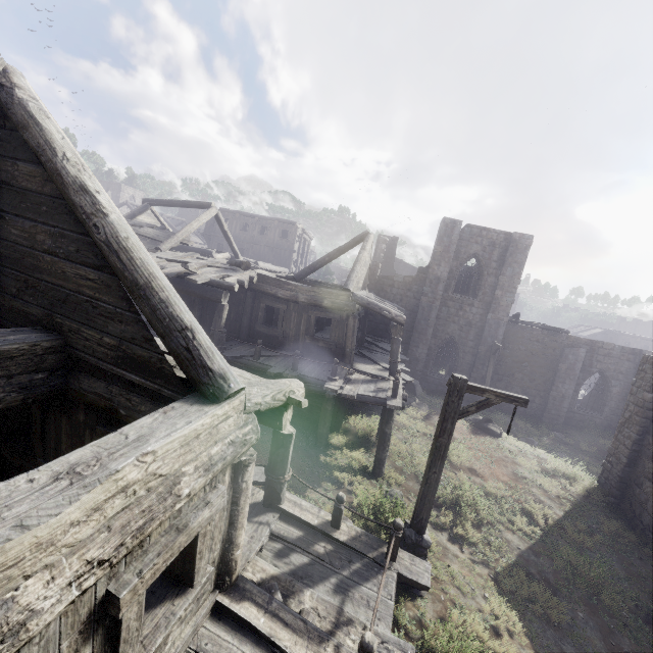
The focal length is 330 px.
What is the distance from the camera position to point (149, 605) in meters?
3.39

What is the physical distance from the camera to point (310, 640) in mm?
4285

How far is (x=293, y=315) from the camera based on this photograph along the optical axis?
1434cm

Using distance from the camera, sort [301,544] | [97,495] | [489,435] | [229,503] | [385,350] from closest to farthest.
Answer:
[97,495]
[229,503]
[301,544]
[489,435]
[385,350]

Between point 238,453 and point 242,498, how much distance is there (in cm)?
87

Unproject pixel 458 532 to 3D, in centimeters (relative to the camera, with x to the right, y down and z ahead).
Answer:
(398, 620, 984)

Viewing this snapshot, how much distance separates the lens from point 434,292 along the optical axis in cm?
2314

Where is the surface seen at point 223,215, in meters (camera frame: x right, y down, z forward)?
(-11.17, -12.06, 35.56)

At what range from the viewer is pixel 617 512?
12.1 meters

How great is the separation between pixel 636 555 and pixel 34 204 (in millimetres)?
17310

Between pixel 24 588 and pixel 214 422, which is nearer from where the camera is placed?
pixel 24 588

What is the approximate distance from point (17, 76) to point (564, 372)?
27.8m

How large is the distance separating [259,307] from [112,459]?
1258 centimetres

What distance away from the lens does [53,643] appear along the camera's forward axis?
6.97 ft

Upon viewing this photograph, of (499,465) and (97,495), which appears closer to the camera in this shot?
(97,495)

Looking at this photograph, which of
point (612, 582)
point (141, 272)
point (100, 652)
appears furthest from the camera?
point (612, 582)

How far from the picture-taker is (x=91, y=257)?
3980mm

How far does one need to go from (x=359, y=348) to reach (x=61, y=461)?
16.2m

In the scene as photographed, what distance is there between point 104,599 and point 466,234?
81.6 feet

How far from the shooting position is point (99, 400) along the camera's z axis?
408cm

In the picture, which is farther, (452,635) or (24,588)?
(452,635)

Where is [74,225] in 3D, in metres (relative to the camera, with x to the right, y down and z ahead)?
(-3.11, -1.24, 4.04)

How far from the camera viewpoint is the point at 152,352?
3.76m
